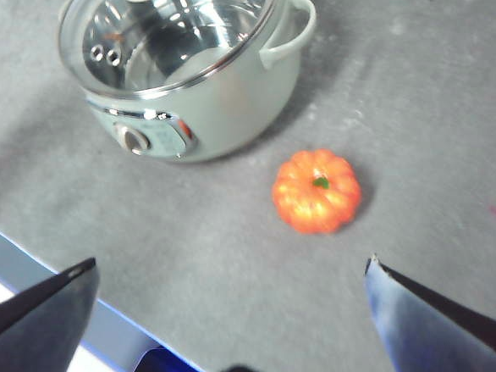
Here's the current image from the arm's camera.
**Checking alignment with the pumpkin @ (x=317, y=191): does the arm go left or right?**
right

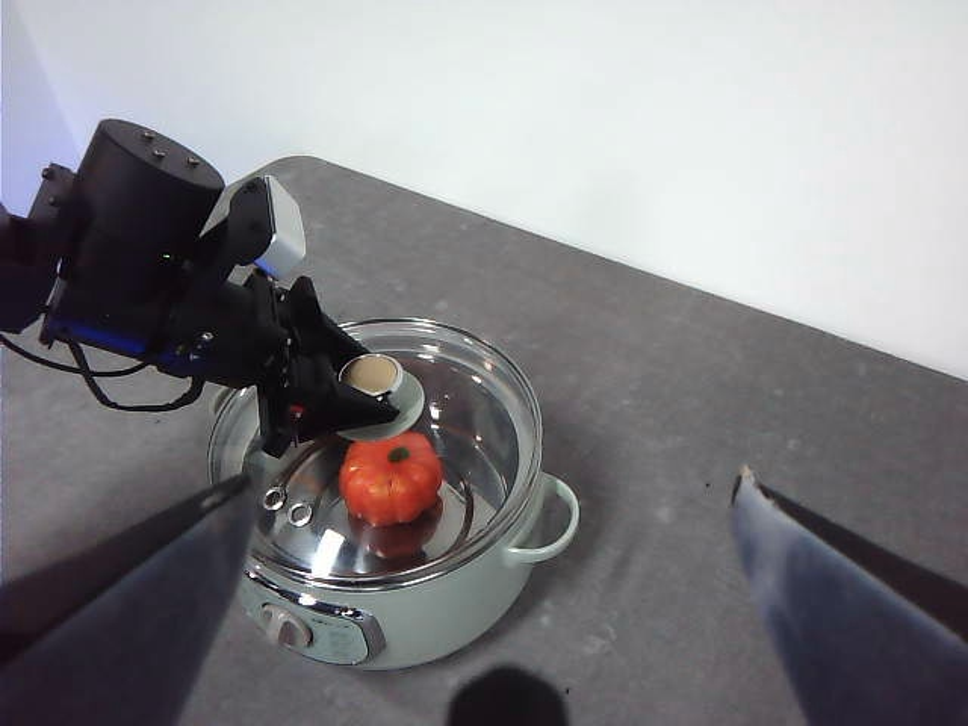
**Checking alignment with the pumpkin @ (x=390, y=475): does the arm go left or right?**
left

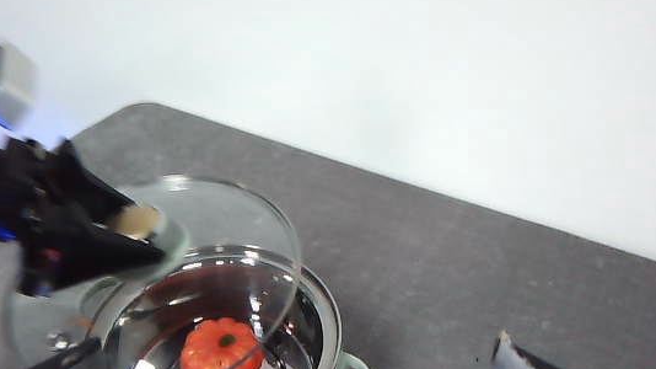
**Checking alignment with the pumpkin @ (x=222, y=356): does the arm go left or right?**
left

